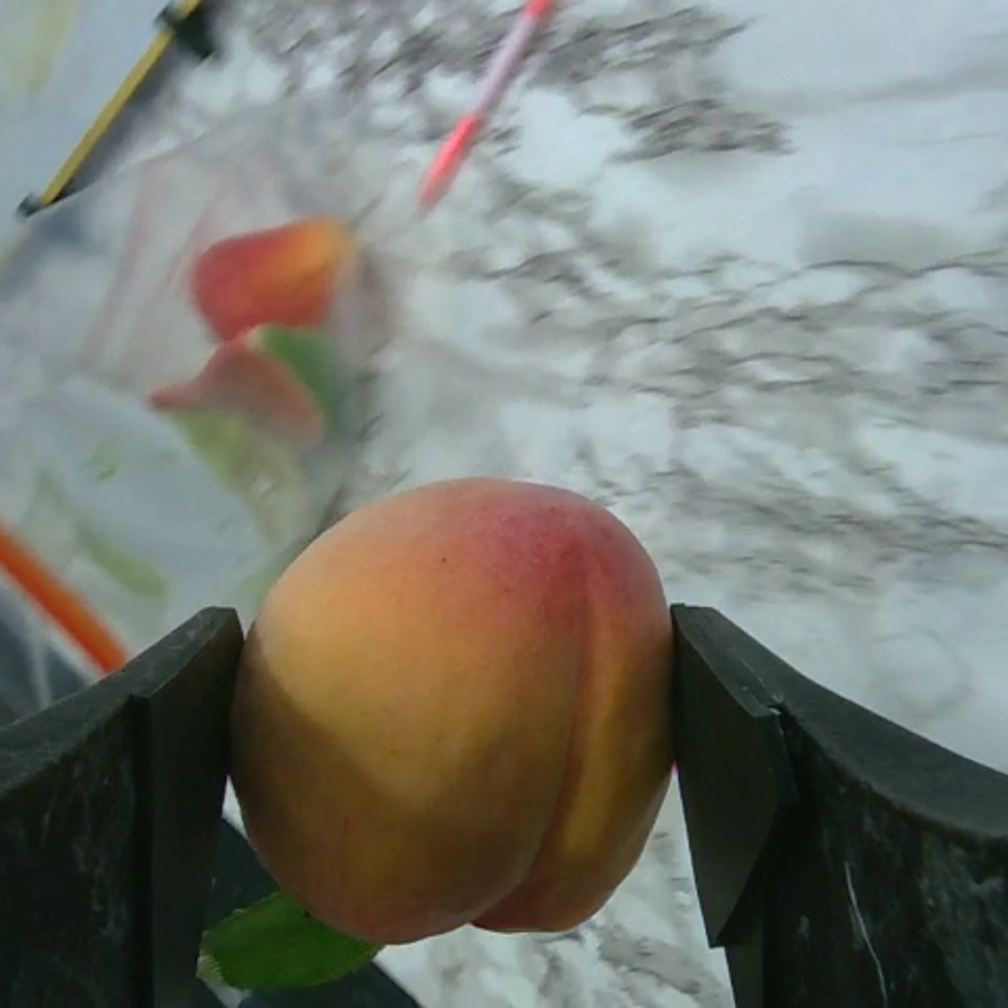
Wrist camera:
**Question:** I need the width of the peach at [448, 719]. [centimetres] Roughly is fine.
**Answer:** 6 cm

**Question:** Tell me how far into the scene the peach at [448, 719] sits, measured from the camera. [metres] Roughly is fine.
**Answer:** 0.12 m

